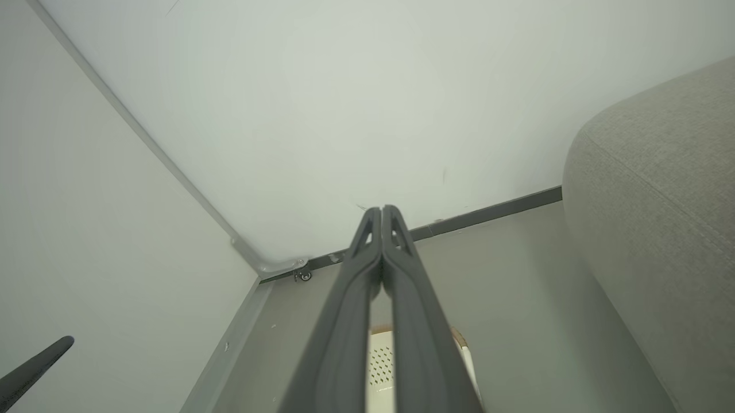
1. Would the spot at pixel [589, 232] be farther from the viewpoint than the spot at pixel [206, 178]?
no
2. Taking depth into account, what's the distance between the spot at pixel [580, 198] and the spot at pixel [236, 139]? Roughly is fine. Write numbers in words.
eighty-seven centimetres
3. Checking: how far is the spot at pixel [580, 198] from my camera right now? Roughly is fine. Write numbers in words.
forty-four centimetres
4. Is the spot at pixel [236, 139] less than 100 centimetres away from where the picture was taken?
yes
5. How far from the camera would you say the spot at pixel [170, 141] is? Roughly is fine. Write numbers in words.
eighty-nine centimetres
